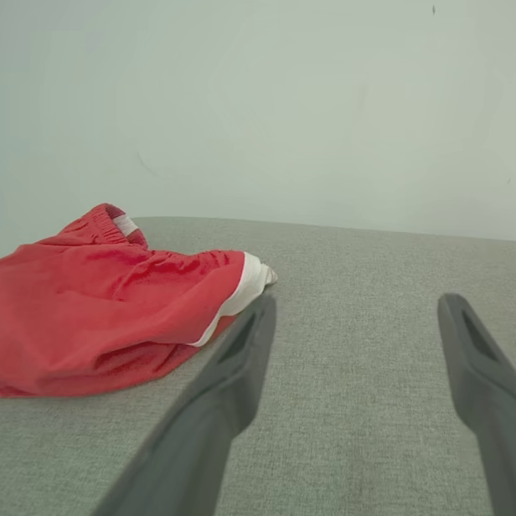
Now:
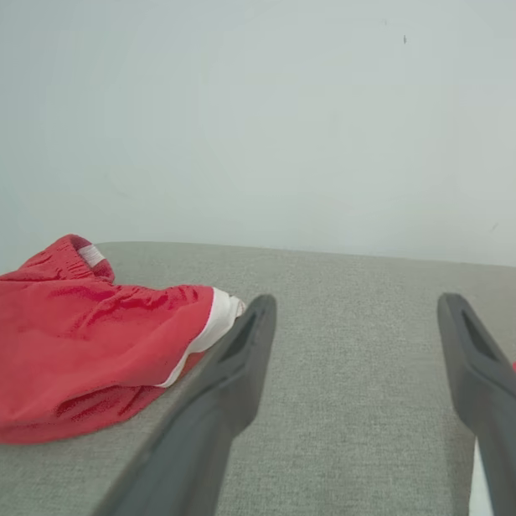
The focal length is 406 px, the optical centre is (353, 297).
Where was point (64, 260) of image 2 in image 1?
[99, 227]
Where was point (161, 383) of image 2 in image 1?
[194, 342]
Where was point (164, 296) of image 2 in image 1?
[196, 260]
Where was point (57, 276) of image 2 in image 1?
[93, 241]
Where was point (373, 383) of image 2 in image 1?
[402, 348]
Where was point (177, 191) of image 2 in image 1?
[204, 168]
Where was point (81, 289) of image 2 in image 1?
[116, 253]
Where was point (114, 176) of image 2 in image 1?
[143, 153]
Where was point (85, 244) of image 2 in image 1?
[120, 213]
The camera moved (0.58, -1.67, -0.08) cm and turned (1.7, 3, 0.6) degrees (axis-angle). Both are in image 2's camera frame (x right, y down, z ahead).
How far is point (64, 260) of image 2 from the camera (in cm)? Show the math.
Match in image 1: (99, 227)
Lens distortion: too large to triangulate
Depth ~ 32.0 cm
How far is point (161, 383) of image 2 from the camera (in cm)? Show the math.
Match in image 1: (194, 342)
Lens distortion: small
Without the rotation = (194, 342) rotated by (-1.7, -3, -0.6) degrees = (169, 357)
Parallax in y = 357 - 383 = -26 px
Pixels from centre = 357 - 297 = 60 px
Depth = (focal length * move down - pixels from centre * move ahead) / parallax = (406 * (-1.67) - 60 * (-0.08)) / (-26) = (-678.02 - (-4.8)) / (-26) = -673.22 / (-26) = 25.9 cm
